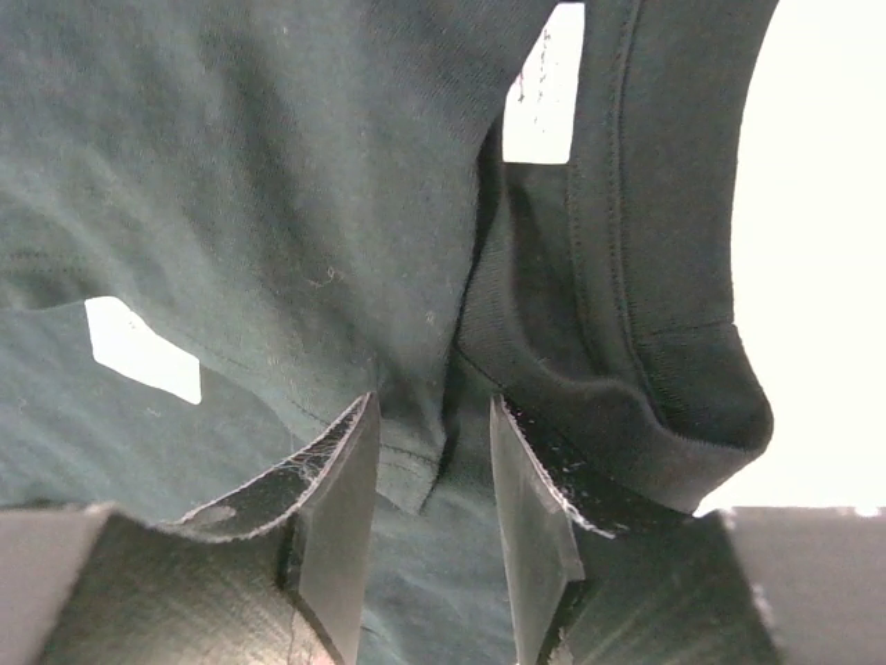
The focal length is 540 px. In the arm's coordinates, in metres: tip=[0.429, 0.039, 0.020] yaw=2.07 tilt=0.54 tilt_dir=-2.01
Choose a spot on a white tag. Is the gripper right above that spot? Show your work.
White tag: pixel (540, 107)
Going straight down, the gripper lands at: (436, 405)
Error right in the image ~ 0.022 m
Error up in the image ~ 0.077 m
Image right, in the arm's axes = (cos(yaw), sin(yaw)) = (cos(2.07), sin(2.07)) = (-0.479, 0.878)
Image up, in the arm's axes = (-sin(yaw), cos(yaw)) = (-0.878, -0.479)
Move = error right * image right + error up * image up = 0.022 * (-0.479, 0.878) + 0.077 * (-0.878, -0.479) = (-0.078, -0.018) m
Target = tip + move = (0.429, 0.039) + (-0.078, -0.018) = (0.351, 0.021) m
Length of the move = sqrt((-0.078)**2 + (-0.018)**2) = 0.080 m
Lined up (within 0.02 m)? 0.080 >= 0.02, so no
